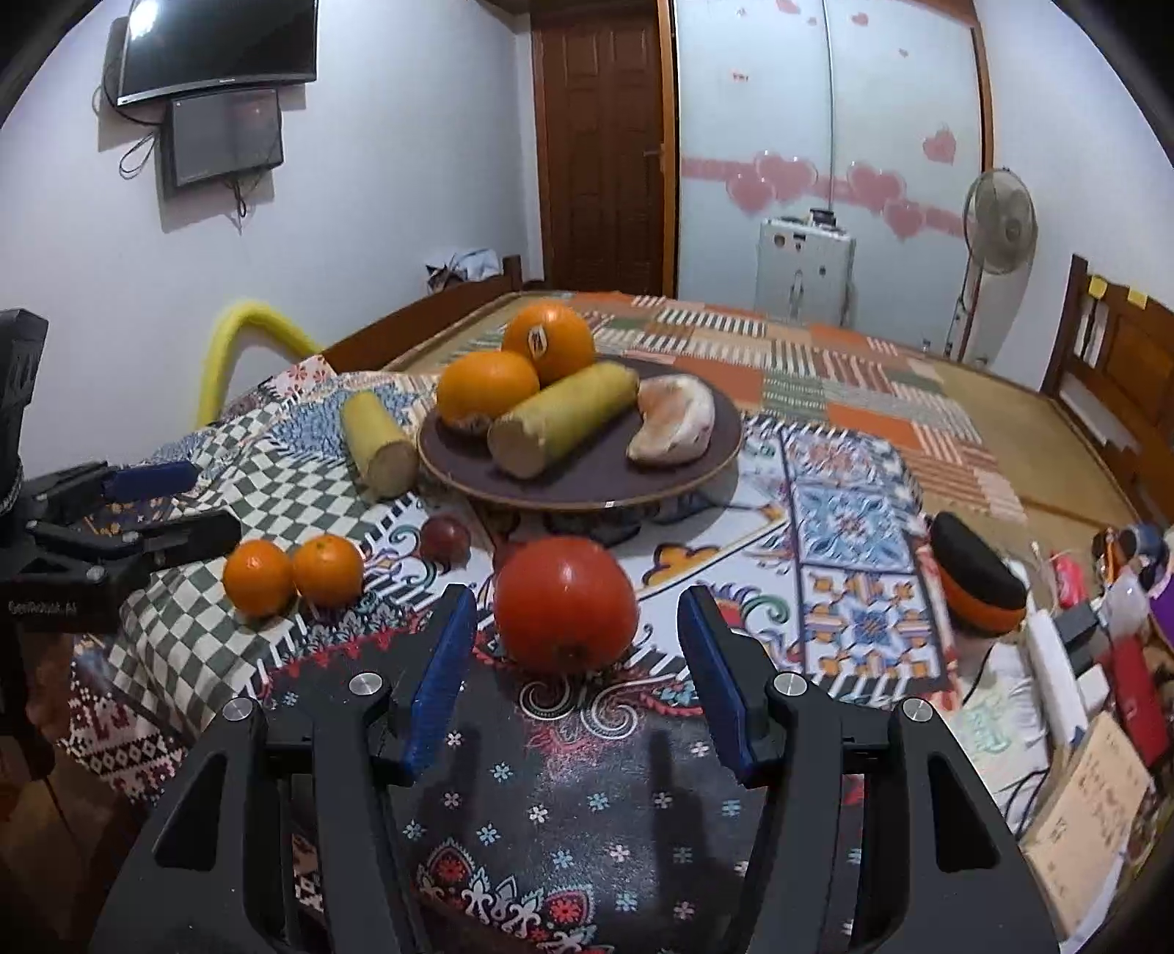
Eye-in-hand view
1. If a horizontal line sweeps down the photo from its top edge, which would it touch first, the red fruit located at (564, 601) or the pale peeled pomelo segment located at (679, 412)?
the pale peeled pomelo segment
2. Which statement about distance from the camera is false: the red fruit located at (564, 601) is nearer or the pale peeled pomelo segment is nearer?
the pale peeled pomelo segment is nearer
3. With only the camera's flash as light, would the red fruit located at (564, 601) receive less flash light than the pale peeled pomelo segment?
no
